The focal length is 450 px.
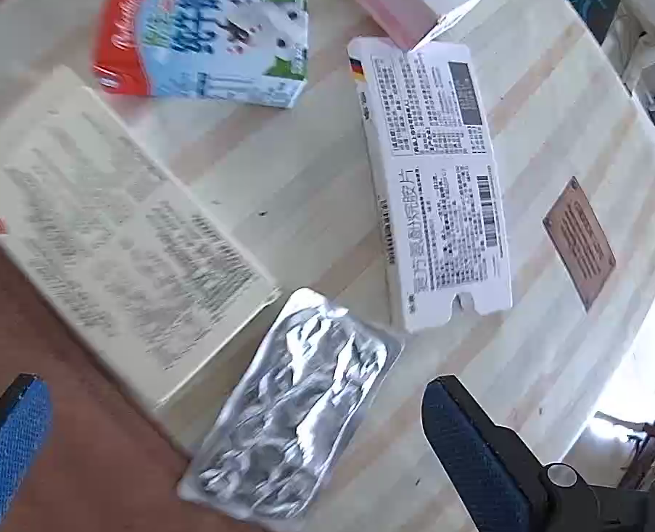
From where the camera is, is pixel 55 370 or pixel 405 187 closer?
pixel 55 370

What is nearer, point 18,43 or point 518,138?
point 18,43

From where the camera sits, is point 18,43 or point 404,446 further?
point 404,446

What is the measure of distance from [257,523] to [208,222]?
16.0 centimetres

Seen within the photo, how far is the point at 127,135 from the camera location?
0.583ft

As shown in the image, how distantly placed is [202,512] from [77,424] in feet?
0.258

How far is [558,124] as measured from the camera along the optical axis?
0.265m

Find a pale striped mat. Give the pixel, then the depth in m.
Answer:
[564,338], 0.268 m

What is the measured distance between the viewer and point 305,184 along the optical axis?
0.206 meters

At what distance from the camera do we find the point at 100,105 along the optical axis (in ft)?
0.573

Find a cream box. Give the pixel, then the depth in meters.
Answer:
(122, 230), 0.176 meters

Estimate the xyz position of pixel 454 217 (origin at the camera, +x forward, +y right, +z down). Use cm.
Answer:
(22.8, 6.7, -2.5)

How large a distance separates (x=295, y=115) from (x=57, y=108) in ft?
0.374

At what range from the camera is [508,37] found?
253 millimetres

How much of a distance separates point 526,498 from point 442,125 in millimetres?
199

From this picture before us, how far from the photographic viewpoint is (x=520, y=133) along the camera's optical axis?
0.253 metres

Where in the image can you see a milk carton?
[203, 38]

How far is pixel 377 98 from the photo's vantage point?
217 mm

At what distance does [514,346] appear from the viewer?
25.2 centimetres

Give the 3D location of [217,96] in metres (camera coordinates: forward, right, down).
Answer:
(0.193, -0.049, -0.079)

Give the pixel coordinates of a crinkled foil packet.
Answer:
(297, 425)
